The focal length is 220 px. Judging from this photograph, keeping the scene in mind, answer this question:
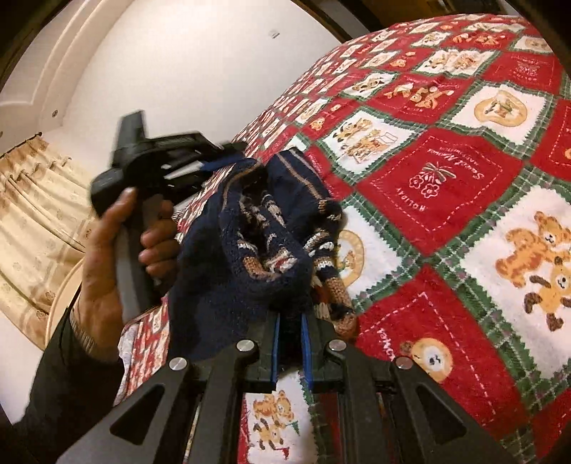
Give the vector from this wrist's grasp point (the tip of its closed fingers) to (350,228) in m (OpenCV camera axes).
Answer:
(0.047, -0.049, 0.033)

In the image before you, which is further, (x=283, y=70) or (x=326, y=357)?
(x=283, y=70)

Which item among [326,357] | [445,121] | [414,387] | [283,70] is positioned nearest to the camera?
[414,387]

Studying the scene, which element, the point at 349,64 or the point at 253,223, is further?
the point at 349,64

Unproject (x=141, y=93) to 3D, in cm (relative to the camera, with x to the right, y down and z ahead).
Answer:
(-125.9, -131.1, 123.8)

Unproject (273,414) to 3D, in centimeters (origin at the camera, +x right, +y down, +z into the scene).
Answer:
(-1.0, 12.3, 12.6)

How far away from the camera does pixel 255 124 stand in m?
1.015

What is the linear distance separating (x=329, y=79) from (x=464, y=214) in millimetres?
585

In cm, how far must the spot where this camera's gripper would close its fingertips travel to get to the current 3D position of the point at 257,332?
4.1

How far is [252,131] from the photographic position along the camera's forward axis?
2.990 feet

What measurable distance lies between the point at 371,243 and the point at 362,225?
2.0 cm

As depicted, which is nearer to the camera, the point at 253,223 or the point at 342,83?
the point at 253,223

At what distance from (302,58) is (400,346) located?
2044 mm

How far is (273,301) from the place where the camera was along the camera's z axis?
4.17 inches

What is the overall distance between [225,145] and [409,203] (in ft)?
0.642

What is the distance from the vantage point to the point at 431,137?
13.6 cm

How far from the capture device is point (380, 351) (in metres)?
0.097

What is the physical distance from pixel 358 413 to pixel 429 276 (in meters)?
0.079

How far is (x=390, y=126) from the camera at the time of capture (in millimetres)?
189

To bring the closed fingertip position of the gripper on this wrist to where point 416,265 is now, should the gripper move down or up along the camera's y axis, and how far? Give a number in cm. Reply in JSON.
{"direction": "up", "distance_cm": 2.6}

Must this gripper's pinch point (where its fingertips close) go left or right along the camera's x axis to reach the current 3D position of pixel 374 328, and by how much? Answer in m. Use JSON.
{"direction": "right", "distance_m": 0.046}

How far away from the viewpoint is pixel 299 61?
1361 mm

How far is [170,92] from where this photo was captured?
1.308 metres

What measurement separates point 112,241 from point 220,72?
183.8cm

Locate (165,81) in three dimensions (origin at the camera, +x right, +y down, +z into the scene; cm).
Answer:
(-102.1, -137.0, 123.7)

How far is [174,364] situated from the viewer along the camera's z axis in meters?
0.063

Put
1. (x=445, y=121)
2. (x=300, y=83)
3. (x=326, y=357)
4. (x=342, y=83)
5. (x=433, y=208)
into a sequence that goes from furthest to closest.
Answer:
1. (x=300, y=83)
2. (x=342, y=83)
3. (x=445, y=121)
4. (x=433, y=208)
5. (x=326, y=357)
